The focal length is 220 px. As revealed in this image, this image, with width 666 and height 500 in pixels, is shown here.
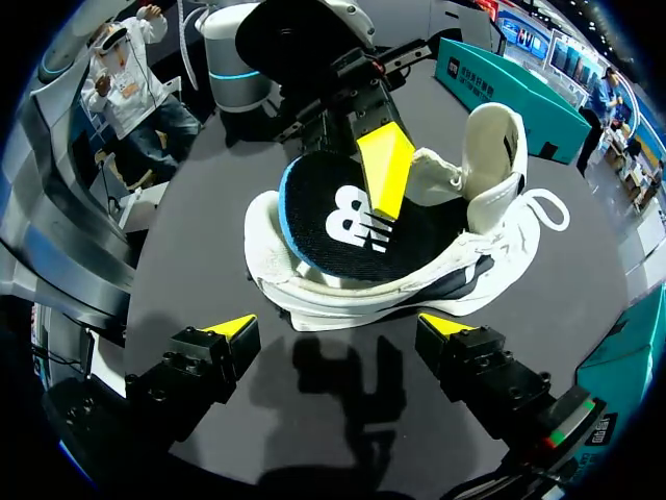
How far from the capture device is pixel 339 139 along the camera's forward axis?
127mm

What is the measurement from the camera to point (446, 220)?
0.128 meters

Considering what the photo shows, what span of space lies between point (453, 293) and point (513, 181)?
109mm

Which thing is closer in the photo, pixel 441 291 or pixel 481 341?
pixel 481 341

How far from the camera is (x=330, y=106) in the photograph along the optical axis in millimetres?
127

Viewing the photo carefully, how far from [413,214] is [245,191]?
234mm

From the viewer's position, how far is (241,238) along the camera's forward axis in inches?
9.43

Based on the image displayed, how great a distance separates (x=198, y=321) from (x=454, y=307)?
25.7cm

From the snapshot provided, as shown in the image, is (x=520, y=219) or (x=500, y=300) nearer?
(x=520, y=219)

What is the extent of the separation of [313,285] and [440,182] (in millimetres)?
108

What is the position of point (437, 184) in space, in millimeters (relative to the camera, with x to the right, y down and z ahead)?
(69, -38, 140)

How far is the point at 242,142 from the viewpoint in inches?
13.20

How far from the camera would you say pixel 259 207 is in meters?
0.103

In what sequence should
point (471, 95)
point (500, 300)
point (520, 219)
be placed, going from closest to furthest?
point (520, 219) → point (500, 300) → point (471, 95)

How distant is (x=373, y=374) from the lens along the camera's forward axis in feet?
0.541

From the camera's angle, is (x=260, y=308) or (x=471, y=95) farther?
(x=471, y=95)

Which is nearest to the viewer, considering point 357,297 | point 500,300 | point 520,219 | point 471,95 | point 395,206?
point 395,206

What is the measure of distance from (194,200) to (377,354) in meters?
0.314

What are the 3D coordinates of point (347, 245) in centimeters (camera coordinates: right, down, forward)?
(0.4, 0.2, 9.6)

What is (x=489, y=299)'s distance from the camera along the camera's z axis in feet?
0.558

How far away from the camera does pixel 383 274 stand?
0.337 feet

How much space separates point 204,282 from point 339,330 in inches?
6.23

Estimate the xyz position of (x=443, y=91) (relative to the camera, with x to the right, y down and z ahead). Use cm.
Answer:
(27.4, -38.3, 42.7)
